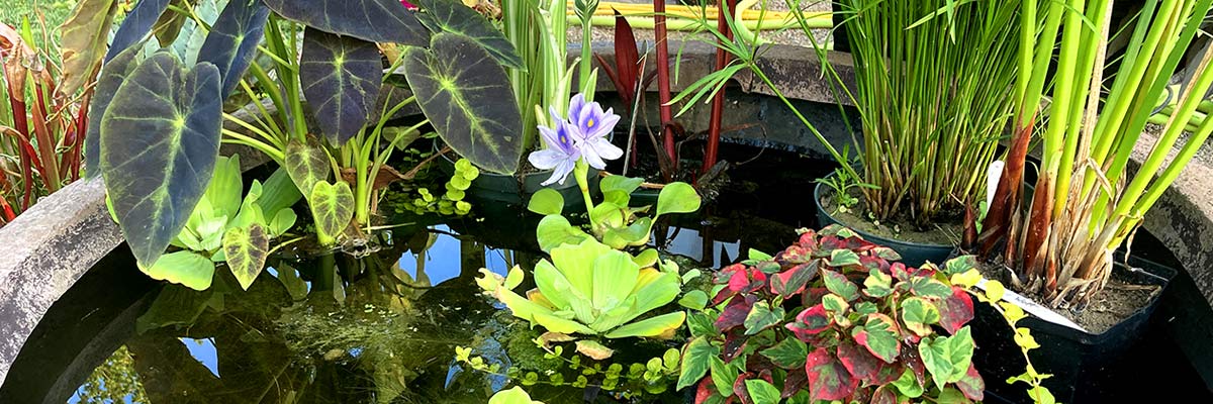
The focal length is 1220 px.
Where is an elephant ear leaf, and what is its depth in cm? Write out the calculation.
Position in the image: (159, 149)
Opposite edges: (140, 261), (176, 60)
Size in pixels = sqrt((176 - 140)^2 + (261 - 60)^2) = 204 px
True size ≈ 25.0 cm
Depth = focal length * true size / size in pixels = 1220 * 25.0 / 204 = 149.5 cm
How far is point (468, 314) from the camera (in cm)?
170.3
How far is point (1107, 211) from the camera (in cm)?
148.4
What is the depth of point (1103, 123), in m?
1.445
